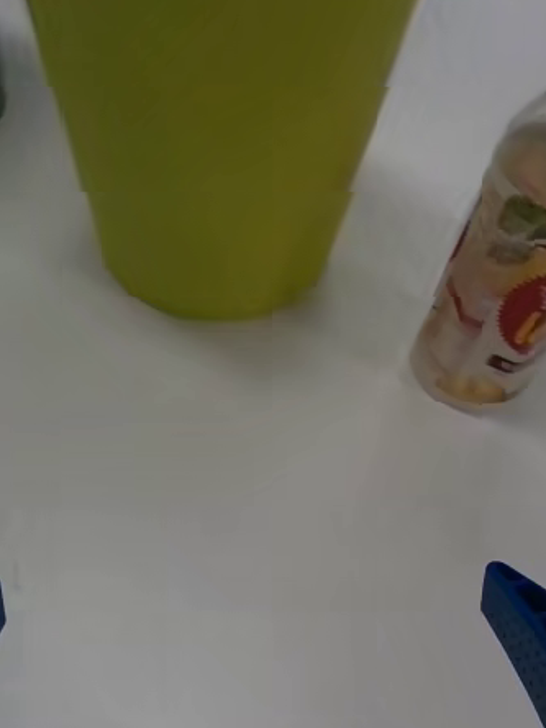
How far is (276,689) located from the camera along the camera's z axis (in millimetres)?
268

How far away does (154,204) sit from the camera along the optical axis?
0.321 meters

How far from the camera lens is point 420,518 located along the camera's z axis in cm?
32.6

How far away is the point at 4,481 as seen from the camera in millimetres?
318

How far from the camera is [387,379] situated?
38.0cm

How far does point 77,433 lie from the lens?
0.340 metres

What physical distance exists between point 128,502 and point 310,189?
18.3cm

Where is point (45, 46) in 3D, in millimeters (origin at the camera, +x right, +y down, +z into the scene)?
(-99, -137, 281)

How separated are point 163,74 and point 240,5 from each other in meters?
0.041

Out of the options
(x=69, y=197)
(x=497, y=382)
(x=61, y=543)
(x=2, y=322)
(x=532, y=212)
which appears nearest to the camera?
(x=532, y=212)

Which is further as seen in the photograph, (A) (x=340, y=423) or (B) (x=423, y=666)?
(A) (x=340, y=423)

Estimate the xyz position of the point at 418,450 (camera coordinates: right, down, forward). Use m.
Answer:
(0.079, 0.047, 0.352)

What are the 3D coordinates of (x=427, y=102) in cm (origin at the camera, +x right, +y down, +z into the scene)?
(12.9, -21.9, 56.0)

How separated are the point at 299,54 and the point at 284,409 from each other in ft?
0.584

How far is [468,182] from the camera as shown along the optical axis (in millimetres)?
498

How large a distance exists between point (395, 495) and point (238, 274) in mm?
148

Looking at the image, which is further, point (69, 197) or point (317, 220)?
point (69, 197)

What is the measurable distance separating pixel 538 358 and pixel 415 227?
6.36 inches

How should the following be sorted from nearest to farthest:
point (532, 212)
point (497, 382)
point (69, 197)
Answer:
point (532, 212) → point (497, 382) → point (69, 197)

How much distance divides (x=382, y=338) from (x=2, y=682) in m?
0.274

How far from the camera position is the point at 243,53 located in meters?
0.250

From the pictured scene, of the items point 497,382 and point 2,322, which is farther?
point 2,322

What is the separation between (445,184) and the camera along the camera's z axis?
0.495 meters
